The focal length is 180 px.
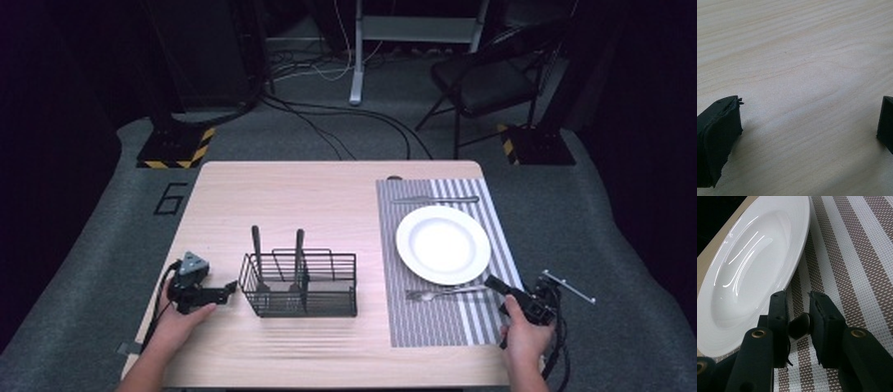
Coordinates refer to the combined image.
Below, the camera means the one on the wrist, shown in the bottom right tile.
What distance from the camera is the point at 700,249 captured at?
1.57m

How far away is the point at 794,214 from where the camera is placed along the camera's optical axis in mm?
170

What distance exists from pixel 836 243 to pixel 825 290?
4.5 cm

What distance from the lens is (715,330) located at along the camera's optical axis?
19.7 cm

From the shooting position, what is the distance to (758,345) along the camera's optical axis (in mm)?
63

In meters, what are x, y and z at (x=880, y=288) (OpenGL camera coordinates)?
(0.055, 0.003, -0.118)

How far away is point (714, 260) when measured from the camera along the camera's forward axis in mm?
280

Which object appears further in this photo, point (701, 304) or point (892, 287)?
point (701, 304)

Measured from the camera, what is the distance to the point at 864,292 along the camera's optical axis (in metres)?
0.12

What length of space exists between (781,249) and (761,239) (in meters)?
0.05

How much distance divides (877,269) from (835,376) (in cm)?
7.6

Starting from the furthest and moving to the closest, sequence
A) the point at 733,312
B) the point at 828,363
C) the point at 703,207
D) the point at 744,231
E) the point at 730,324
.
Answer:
the point at 703,207
the point at 744,231
the point at 733,312
the point at 730,324
the point at 828,363

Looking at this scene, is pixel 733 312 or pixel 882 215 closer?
pixel 882 215

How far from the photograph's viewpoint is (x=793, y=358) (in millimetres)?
141

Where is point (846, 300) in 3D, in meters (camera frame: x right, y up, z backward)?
(0.037, -0.005, -0.132)

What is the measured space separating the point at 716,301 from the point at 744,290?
4.3 cm

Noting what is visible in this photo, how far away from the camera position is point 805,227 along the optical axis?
0.14 metres

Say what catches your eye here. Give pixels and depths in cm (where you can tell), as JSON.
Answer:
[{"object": "white plate", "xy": [752, 257], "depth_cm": 25.6}, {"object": "fork", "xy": [799, 325]}]
